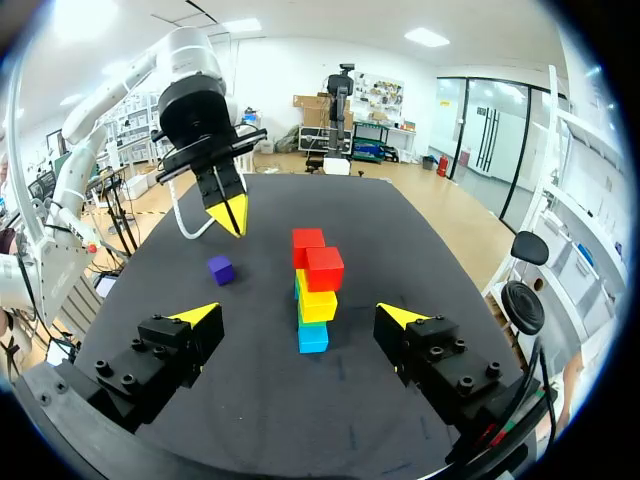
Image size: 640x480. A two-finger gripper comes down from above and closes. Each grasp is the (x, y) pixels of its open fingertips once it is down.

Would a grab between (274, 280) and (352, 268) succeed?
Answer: Yes

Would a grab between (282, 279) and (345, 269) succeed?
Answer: Yes

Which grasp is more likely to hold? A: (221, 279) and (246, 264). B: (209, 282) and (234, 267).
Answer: B

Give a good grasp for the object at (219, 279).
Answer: [[206, 280], [236, 267]]

